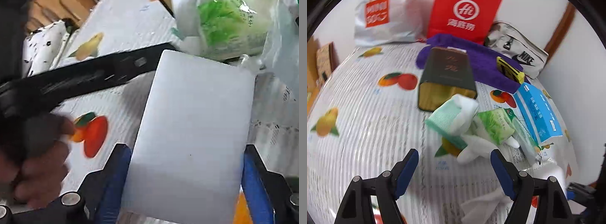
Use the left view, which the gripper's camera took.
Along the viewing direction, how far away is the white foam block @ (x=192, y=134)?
I'd say 0.112 metres.

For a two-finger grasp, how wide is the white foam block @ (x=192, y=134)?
About 0.049 metres, judging by the image.

